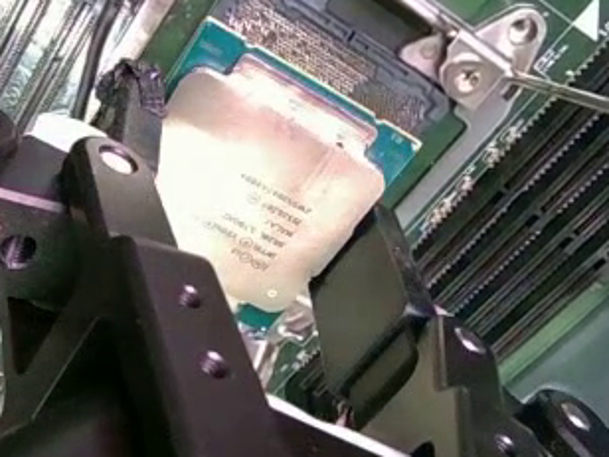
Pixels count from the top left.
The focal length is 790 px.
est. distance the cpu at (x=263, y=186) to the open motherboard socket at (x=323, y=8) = 0.038m
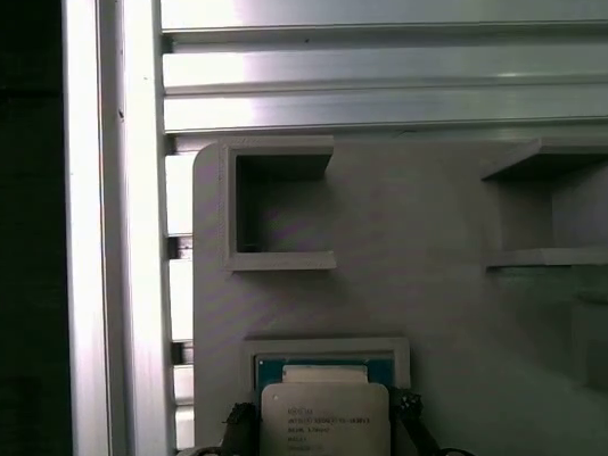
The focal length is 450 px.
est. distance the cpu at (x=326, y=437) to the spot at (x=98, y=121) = 0.141m
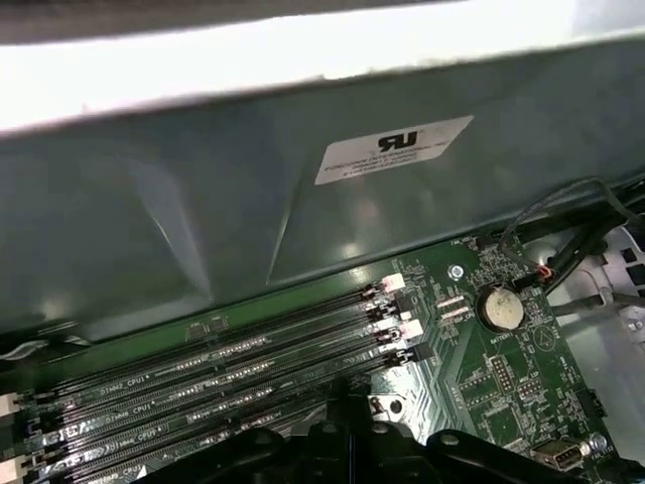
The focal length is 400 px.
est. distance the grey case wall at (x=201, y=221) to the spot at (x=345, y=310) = 0.107m
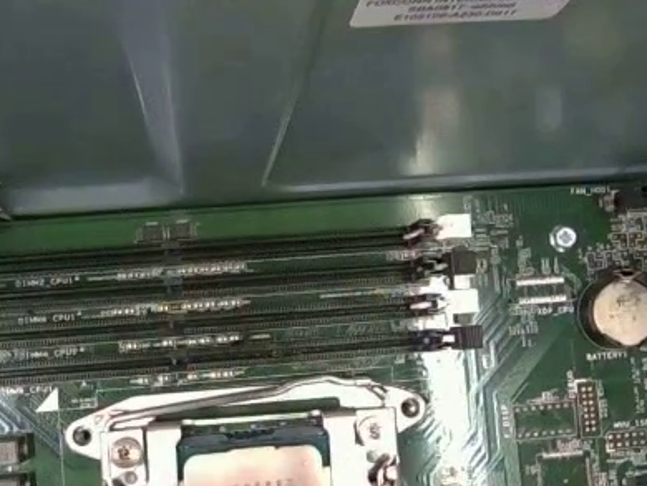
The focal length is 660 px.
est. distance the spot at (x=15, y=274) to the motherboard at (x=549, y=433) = 0.164m
